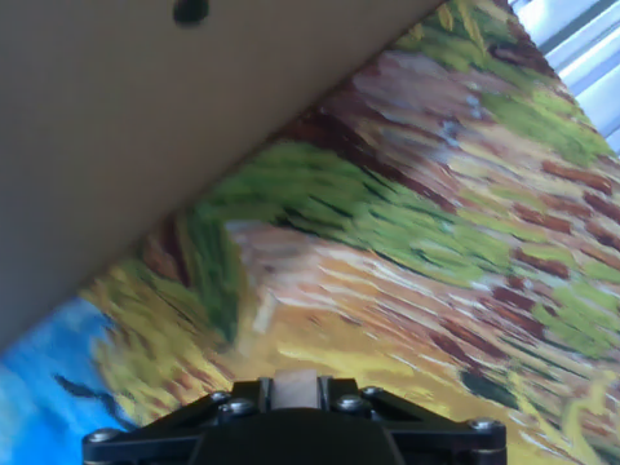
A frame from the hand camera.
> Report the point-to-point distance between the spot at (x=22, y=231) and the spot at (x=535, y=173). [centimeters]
37.6 cm
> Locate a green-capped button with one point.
not in frame
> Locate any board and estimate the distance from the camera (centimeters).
(x=80, y=154), 36.3 cm
